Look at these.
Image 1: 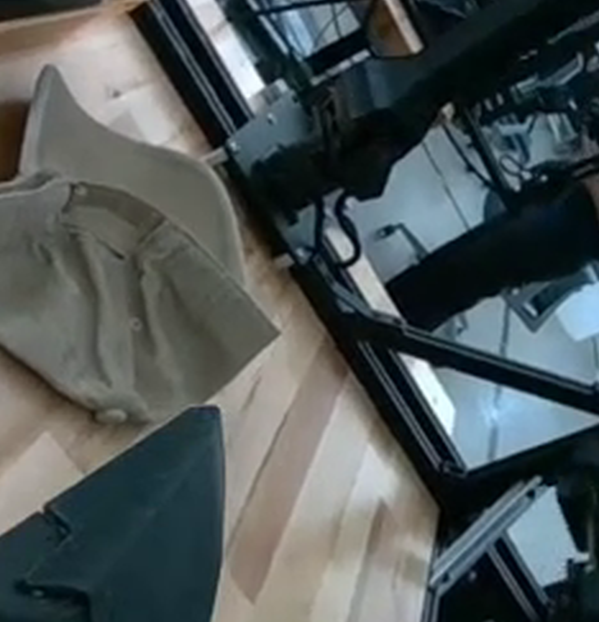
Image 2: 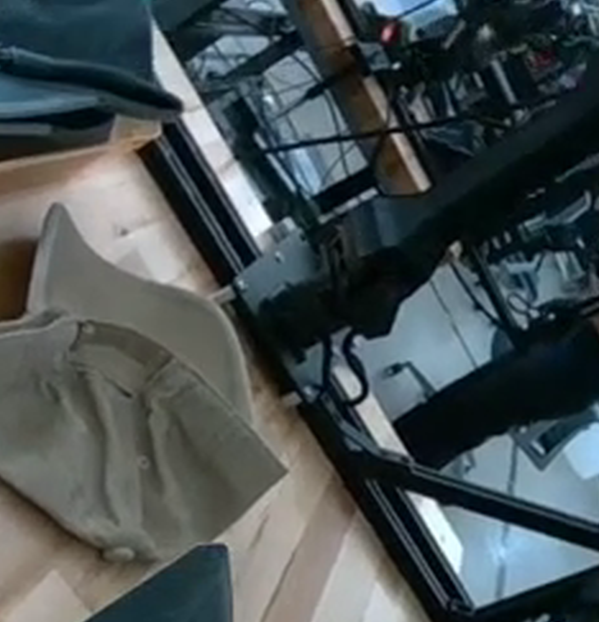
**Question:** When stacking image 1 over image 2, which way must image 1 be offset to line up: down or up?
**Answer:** down

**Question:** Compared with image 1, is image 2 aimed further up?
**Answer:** yes

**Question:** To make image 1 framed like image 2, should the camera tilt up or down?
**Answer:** up

